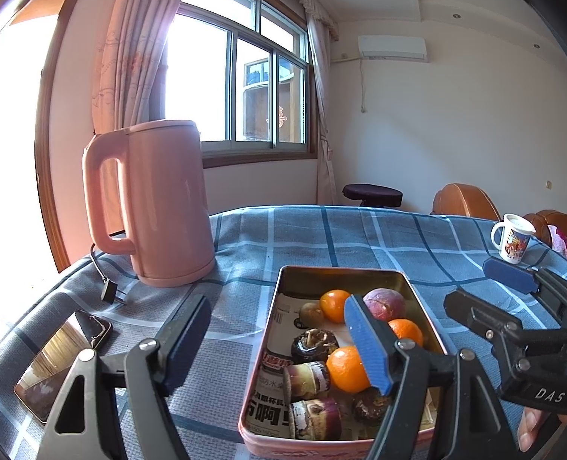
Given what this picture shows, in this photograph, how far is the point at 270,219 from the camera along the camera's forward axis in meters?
0.430

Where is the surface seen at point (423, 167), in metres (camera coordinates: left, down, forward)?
(-1.517, -0.693, 2.094)

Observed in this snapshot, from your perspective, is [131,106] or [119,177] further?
[131,106]

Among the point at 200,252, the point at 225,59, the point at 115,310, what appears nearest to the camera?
the point at 115,310

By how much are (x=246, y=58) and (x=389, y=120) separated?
5.355 feet

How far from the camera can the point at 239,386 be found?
6.12 inches

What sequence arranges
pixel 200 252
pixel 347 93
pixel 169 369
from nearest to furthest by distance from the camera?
pixel 169 369 < pixel 200 252 < pixel 347 93

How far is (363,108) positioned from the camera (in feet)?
7.318

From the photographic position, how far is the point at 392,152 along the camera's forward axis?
2.230 metres

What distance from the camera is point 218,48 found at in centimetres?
111.9

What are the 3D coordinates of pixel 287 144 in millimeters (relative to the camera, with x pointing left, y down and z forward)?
(-36, -784, 2010)

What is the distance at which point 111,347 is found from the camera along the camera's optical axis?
0.545 feet

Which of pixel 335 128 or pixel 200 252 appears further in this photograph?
pixel 335 128

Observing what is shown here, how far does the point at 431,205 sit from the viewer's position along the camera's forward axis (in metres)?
2.152

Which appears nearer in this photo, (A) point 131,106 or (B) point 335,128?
(A) point 131,106

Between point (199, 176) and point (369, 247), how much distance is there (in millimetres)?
306

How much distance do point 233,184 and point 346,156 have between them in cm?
162.4

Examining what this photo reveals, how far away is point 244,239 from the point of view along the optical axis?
408 mm

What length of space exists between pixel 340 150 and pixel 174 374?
274.6cm

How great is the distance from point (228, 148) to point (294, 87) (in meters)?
1.209

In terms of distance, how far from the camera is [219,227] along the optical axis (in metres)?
0.434

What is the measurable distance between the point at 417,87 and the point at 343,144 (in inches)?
45.48

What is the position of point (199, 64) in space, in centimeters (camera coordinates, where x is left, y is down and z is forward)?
(49.6, -100.8, 104.3)
